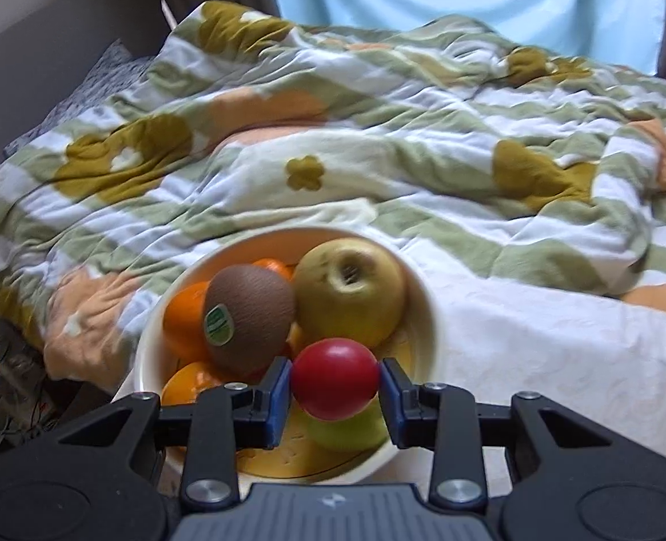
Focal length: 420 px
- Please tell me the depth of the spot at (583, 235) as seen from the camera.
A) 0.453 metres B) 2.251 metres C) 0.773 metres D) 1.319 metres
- A)
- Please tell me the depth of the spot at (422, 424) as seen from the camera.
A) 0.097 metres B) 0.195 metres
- A)
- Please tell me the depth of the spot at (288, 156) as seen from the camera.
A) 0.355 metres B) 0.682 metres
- B)
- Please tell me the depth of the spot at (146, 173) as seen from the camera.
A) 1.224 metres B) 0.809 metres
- B)
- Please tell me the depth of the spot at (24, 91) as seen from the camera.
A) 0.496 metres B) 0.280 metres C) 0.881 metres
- C)
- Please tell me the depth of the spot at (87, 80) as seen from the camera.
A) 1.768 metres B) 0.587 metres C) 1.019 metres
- C)
